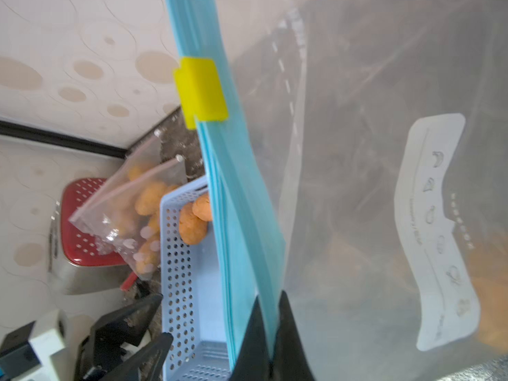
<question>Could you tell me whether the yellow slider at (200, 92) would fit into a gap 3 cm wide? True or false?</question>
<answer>True.</answer>
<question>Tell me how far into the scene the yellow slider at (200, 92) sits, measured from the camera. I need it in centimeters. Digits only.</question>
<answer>6.9</answer>
